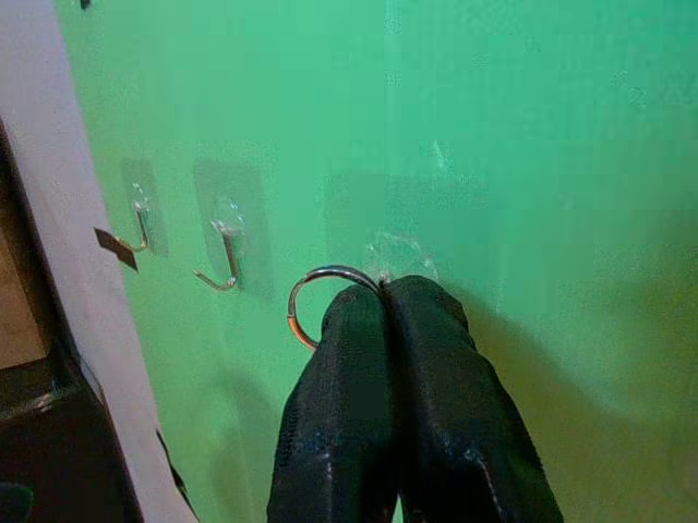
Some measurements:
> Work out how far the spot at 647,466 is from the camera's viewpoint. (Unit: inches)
3.3 in
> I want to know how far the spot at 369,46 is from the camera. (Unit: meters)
0.102 m
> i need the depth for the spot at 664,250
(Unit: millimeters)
72 mm
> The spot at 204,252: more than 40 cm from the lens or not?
no
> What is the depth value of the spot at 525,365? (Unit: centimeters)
9.6 cm
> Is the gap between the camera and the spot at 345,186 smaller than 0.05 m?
no
